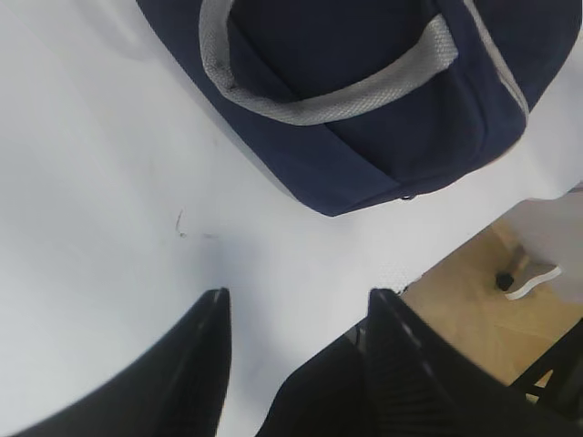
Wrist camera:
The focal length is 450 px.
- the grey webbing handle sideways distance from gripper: right: 2 cm
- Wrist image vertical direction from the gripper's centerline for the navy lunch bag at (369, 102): up
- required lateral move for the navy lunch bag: right
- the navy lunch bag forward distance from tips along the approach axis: 13 cm
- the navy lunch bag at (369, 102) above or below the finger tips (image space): above
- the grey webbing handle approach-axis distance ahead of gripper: 14 cm
